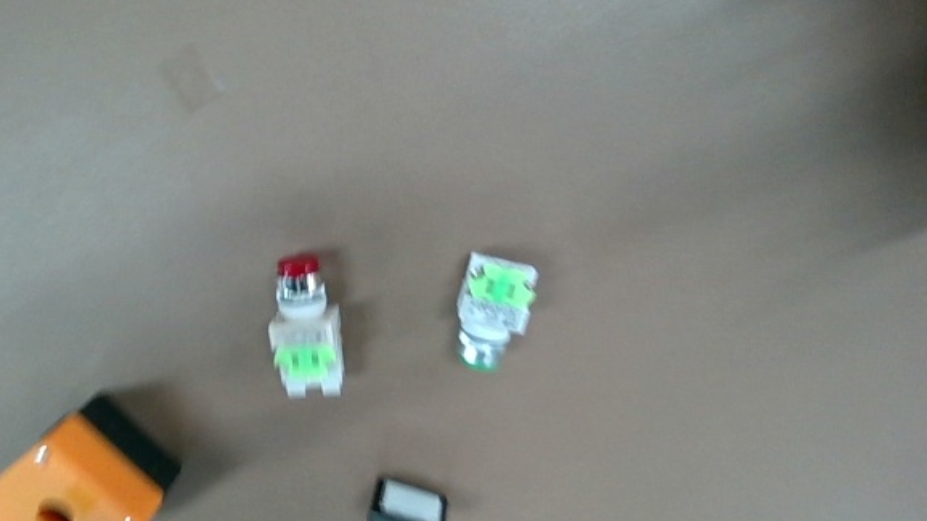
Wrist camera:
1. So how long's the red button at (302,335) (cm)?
~8.2 centimeters.
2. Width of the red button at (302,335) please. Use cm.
~4.0 centimeters.
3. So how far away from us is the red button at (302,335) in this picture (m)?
~0.357 meters.
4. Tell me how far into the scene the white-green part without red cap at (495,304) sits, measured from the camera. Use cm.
~34.6 centimeters.
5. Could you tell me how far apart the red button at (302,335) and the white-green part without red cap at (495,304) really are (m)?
~0.111 meters.
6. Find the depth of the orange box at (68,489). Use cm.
~35.4 centimeters.
